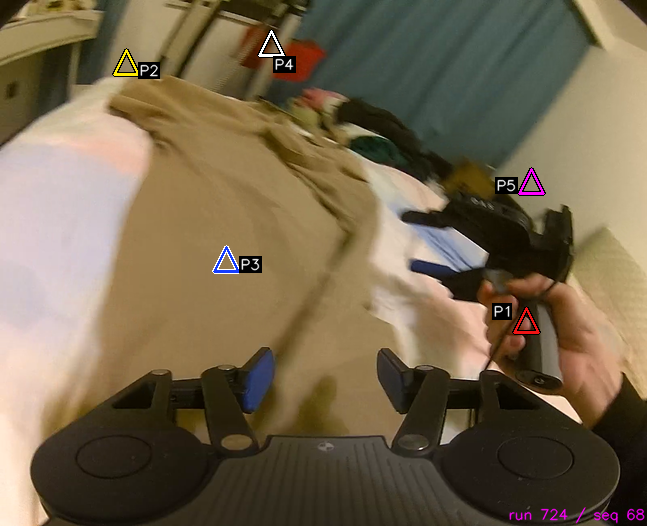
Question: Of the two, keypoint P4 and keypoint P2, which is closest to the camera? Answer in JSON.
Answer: {"answer": "keypoint P4"}

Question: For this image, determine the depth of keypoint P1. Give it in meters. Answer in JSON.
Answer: {"answer_m": 0.214}

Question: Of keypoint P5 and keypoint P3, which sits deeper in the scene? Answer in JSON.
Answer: {"answer": "keypoint P5"}

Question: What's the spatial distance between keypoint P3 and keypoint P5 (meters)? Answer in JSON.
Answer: {"answer_m": 2.214}

